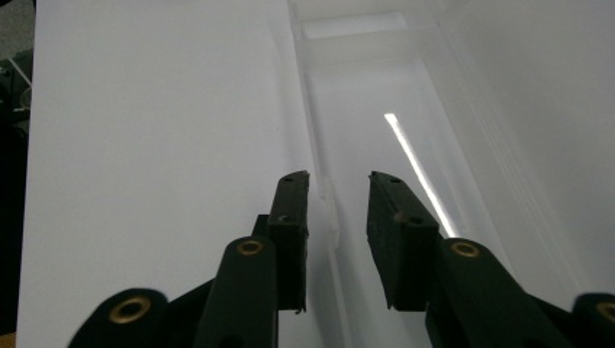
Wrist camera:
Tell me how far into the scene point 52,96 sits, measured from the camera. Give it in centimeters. 16.9
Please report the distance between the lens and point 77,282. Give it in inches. 4.8
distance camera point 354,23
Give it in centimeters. 18.6
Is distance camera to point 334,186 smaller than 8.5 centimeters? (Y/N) N
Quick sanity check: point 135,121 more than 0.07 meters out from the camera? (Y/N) Y
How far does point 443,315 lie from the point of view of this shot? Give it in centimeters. 6.5
